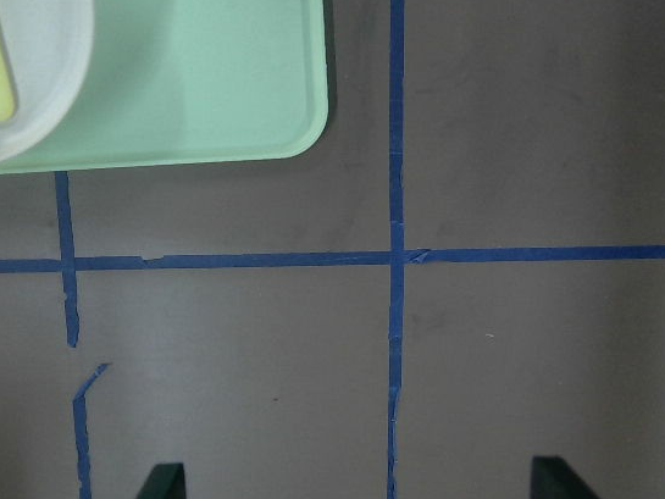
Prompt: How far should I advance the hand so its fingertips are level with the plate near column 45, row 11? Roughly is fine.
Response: around 10 inches

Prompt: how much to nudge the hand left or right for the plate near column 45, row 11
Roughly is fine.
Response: left 8 inches

